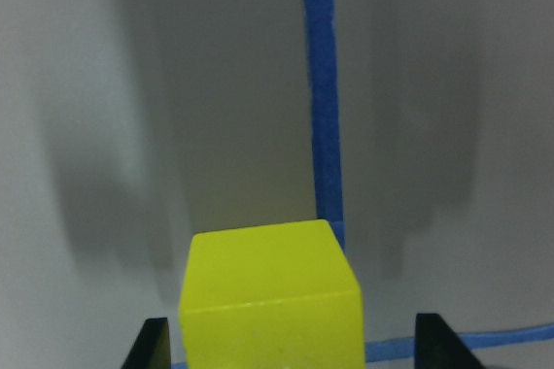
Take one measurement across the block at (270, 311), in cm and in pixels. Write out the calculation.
Physical size: about 4.9 cm
Opposite edges: (180, 314), (360, 309)
Size in the image = sqrt((360 - 180)^2 + (314 - 309)^2) = 180 px
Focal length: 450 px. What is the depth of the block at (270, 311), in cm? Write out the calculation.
Depth = focal length * physical size / size in the image = 450 * 4.9 / 180 = 12.2 cm
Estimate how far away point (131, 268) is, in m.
0.170
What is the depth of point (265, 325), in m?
0.122
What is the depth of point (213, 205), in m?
0.164
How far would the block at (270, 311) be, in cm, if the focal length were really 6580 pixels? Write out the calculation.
Depth = focal length * physical size / size in the image = 6580 * 4.9 / 180 = 179.1 cm
